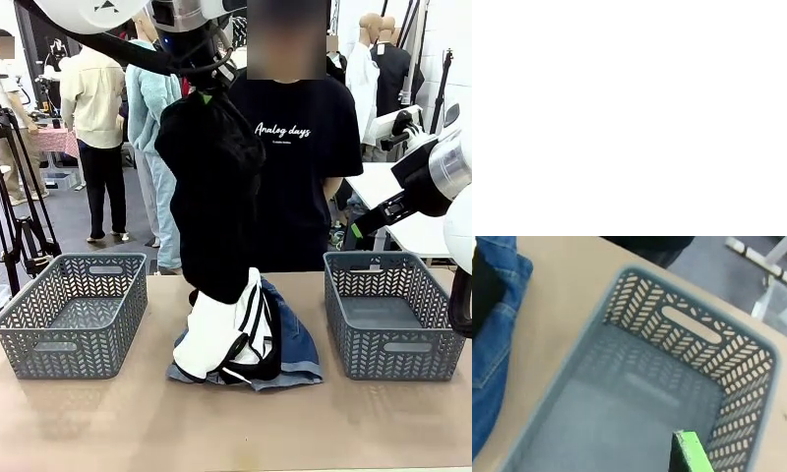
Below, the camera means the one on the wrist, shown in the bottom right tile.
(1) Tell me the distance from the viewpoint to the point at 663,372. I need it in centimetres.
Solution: 54.3 cm.
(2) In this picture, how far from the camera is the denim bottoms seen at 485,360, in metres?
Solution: 0.442 m.
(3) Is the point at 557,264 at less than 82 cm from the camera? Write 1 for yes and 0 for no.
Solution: 1
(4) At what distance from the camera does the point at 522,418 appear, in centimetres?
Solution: 46.2 cm.
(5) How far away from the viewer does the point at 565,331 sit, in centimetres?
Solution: 52.8 cm.
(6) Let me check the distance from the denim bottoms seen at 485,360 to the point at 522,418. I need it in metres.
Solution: 0.083 m.
